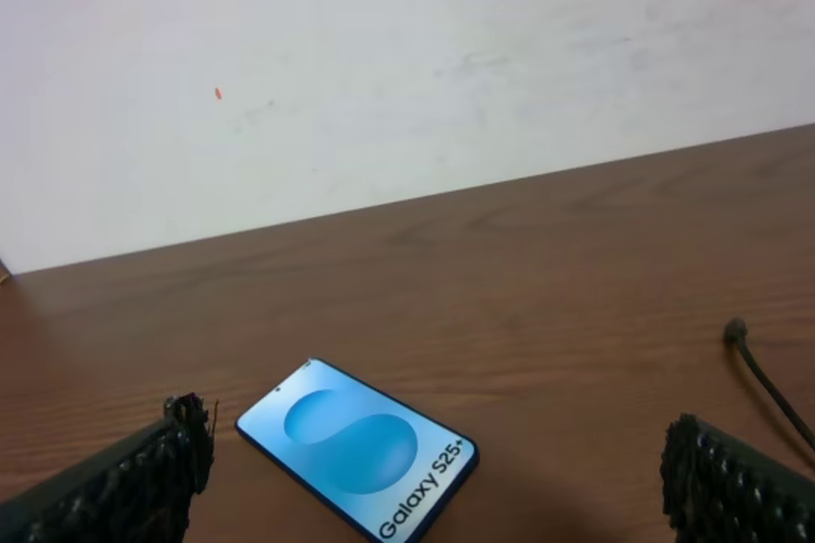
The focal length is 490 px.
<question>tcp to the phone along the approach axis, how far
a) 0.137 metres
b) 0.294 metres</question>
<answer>a)</answer>
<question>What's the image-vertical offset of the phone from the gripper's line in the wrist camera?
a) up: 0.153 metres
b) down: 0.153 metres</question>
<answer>b)</answer>
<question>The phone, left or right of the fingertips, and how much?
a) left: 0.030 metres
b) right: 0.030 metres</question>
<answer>a)</answer>
